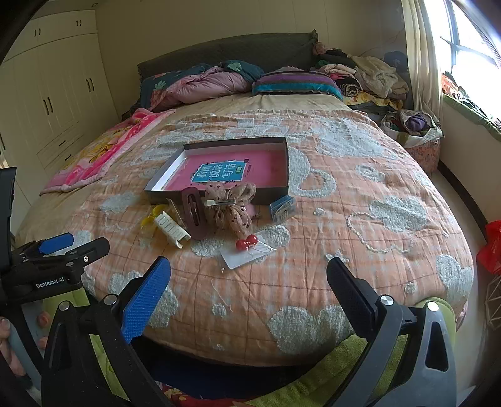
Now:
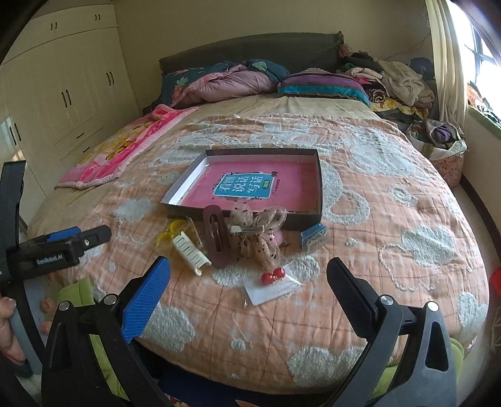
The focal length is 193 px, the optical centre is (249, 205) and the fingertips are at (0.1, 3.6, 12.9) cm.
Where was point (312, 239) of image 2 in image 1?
[281, 208]
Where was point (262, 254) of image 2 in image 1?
[235, 223]
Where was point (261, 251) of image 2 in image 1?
[234, 221]
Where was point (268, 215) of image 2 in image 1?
[239, 189]
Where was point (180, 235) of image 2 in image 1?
[162, 214]
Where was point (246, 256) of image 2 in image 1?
[221, 227]
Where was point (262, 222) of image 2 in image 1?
[234, 195]
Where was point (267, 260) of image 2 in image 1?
[240, 229]
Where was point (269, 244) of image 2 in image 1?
[241, 214]
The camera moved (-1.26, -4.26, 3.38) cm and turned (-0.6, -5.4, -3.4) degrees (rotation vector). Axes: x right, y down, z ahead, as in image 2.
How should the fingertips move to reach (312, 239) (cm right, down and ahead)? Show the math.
Same point in image 1: (281, 208)
Lens distortion: too large to triangulate
Estimated depth ≈ 26.6 cm
Right of the camera ≈ 9.3 cm
Down from the camera ≈ 4.9 cm
Offset = (right, down, depth) - fingertips = (9.3, 4.9, 26.6) - (0.1, 3.6, 12.9) = (9.2, 1.3, 13.7) cm
Between the fingers? no
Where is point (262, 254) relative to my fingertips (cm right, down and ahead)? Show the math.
Same point in image 1: (235, 223)
Lens distortion: small
With the camera's turn undone = (235, 223) rotated by (0.6, 5.4, 3.4) degrees = (252, 221)
Disparity in y = 221 - 254 = -33 px
Pixels from centre = 221 - 205 = 16 px
Depth = (focal length · move down - pixels from centre · move ahead) / disparity = (193 · (-4.26) - 16 · 3.38) / (-33) = (-822.18 - 54.08) / (-33) = -876.26 / (-33) = 26.6 cm
Right of the camera = (x - centre x) · depth / focal length = (262 - 249) · 26.6 / 193 = 1.8 cm
Down from the camera = (y - centre y) · depth / focal length = (254 - 205) · 26.6 / 193 = 6.8 cm
Offset = (right, down, depth) - fingertips = (1.8, 6.8, 26.6) - (0.1, 3.6, 12.9) = (1.7, 3.2, 13.7) cm
Between the fingers? no
